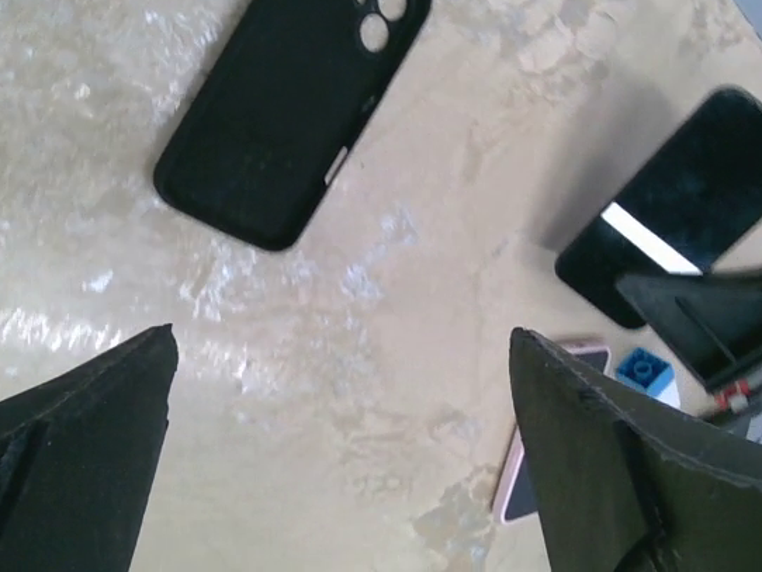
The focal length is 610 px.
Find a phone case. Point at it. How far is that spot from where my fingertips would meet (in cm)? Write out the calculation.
Where the fingertips would meet: at (342, 339), depth ≈ 14.8 cm
Phone case: at (288, 94), depth ≈ 27.3 cm
Forward = object depth − fingertip depth = 27.3 − 14.8 = 12.5 cm
Right of the fingertips ≈ -3.1 cm
Down from the fingertips ≈ -9.0 cm
Straight-line distance = √(forward² + right² + down²) = √(12.5² + (-3.1)² + (-9.0)²) = 15.7 cm
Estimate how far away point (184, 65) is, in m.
0.253
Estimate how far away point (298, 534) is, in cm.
37.3
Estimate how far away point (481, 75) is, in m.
0.334
